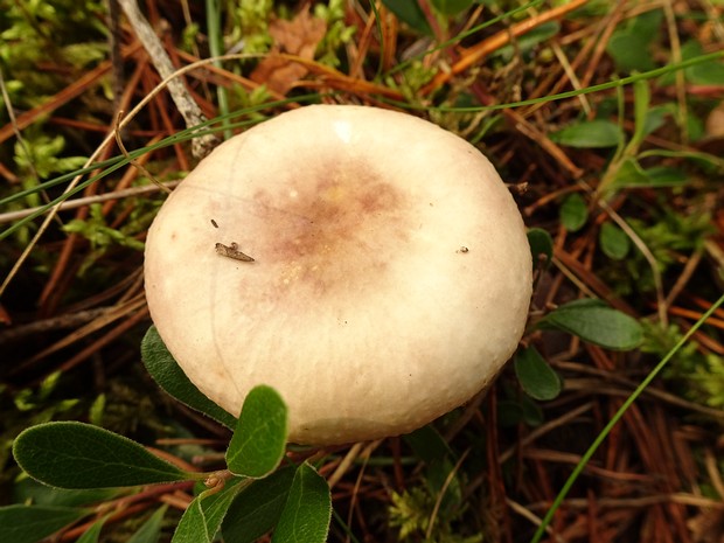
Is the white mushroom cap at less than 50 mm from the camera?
nope
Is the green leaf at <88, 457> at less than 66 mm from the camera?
nope
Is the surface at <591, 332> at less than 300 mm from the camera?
yep
